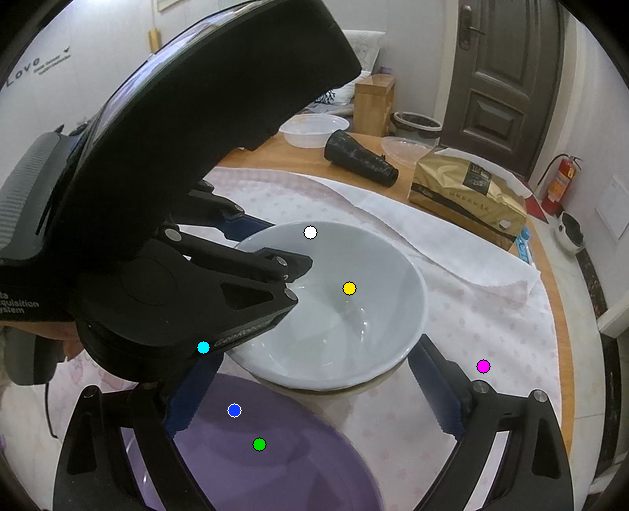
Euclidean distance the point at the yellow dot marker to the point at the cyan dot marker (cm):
12
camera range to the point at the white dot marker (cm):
17
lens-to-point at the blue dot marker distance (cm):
14
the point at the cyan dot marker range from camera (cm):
6
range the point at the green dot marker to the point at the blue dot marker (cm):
3
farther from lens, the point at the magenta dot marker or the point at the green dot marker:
point at the magenta dot marker
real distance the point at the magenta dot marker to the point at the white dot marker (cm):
19
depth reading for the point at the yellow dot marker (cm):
17
